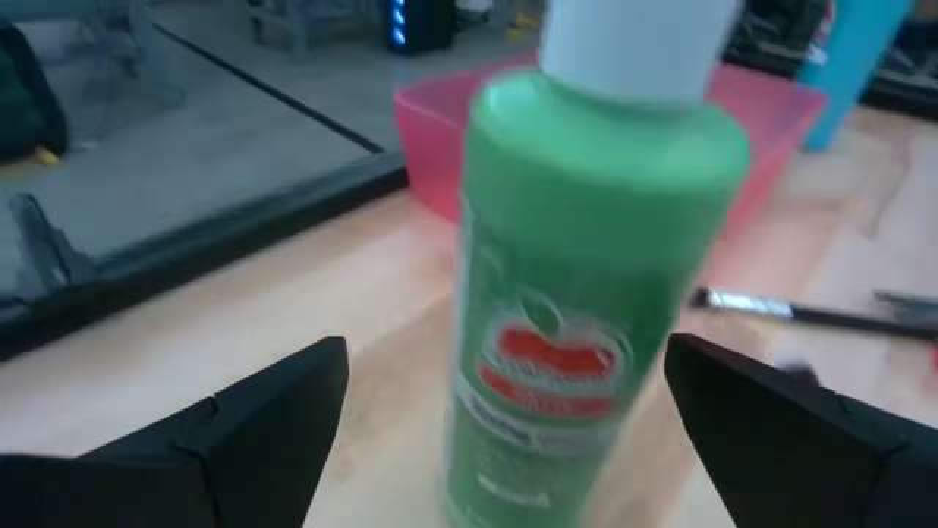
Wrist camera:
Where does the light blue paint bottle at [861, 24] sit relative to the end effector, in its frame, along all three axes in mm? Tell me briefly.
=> 290 millimeters right, 109 millimeters up and 312 millimeters forward, gripper frame.
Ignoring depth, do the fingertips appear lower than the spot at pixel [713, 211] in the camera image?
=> Yes.
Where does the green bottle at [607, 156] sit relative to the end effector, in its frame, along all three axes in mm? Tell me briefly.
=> 10 millimeters right, 47 millimeters up and 24 millimeters back, gripper frame.
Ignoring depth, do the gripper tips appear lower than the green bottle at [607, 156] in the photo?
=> Yes.
